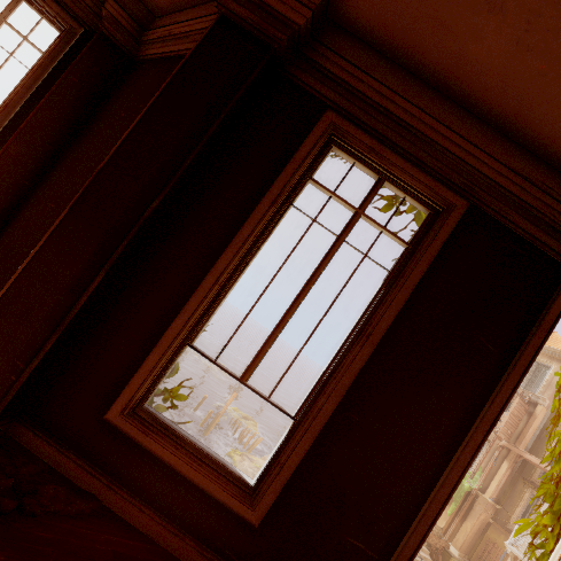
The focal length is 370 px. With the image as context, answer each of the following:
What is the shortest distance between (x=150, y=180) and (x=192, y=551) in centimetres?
257

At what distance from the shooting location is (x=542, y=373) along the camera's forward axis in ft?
91.7

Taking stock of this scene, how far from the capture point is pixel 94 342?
267cm

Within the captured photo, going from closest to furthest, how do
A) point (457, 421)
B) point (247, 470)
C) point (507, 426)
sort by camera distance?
1. point (457, 421)
2. point (507, 426)
3. point (247, 470)

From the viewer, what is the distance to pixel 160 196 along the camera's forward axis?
2583mm

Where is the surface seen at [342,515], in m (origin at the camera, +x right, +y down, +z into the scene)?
(0.44, 1.67, 2.53)

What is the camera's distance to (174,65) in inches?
144

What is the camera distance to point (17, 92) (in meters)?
4.34

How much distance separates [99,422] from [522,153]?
146 inches

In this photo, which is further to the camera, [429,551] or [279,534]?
[429,551]

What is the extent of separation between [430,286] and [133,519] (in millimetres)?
2688

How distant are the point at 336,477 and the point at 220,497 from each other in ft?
2.71

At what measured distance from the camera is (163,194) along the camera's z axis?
2592mm

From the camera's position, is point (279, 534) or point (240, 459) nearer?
point (279, 534)

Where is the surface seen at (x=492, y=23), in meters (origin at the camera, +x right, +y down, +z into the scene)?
(1.25, -1.50, 2.21)

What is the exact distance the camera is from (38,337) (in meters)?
2.44

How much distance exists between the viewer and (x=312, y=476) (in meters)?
2.56

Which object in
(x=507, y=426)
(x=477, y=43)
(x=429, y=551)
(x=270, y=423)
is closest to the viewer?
(x=477, y=43)

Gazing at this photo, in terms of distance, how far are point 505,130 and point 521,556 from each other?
24.4 meters

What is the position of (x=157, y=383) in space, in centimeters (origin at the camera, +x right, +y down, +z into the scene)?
(-91, 77, 270)

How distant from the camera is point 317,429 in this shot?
256cm

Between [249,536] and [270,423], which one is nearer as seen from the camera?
[249,536]

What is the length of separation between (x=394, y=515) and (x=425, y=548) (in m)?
27.3
